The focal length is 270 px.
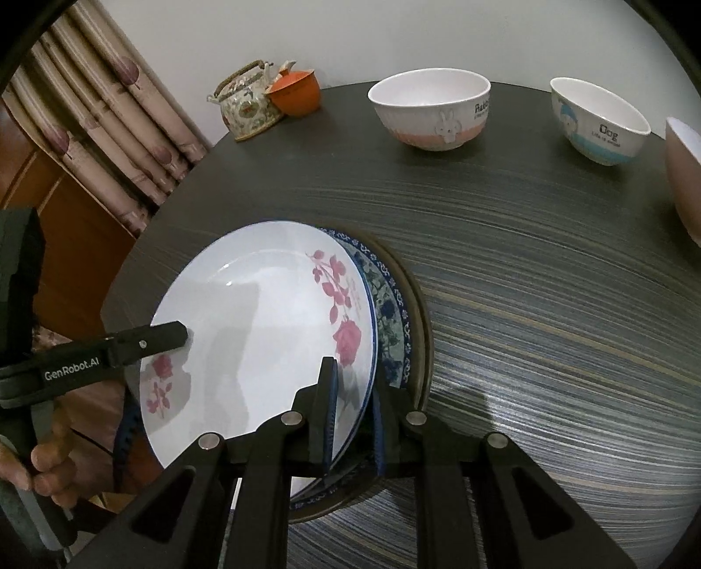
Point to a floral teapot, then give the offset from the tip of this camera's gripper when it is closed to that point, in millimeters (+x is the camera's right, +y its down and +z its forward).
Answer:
[247, 102], offset (-162, -349, 189)

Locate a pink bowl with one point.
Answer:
[683, 174]

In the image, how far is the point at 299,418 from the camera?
75mm

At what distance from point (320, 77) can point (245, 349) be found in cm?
49.2

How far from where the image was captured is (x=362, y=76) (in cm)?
34.0

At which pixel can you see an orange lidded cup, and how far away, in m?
(295, 91), 0.290 m

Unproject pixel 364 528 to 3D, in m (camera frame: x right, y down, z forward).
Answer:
(0.007, 0.108, 0.093)

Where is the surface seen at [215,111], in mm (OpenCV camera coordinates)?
(-372, -528, 546)

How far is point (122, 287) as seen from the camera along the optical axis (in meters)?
0.296

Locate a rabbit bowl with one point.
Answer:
(432, 111)

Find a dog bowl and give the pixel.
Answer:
(600, 120)

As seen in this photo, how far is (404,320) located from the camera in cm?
12.2

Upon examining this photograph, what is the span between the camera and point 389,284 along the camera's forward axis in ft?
0.435

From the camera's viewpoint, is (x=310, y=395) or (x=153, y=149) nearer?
(x=310, y=395)

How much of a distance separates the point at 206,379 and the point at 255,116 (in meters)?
0.398

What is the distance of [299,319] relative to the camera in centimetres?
15.1

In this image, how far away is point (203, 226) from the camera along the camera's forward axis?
26.7 cm

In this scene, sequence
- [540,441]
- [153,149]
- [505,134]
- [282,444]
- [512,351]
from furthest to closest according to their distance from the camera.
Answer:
1. [153,149]
2. [505,134]
3. [512,351]
4. [540,441]
5. [282,444]

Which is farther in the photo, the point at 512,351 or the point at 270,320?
the point at 270,320

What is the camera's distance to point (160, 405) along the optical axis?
0.138 meters

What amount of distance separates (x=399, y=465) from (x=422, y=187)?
0.590 ft

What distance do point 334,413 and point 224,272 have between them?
0.138 m

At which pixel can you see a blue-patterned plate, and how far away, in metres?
(389, 315), 0.125 metres
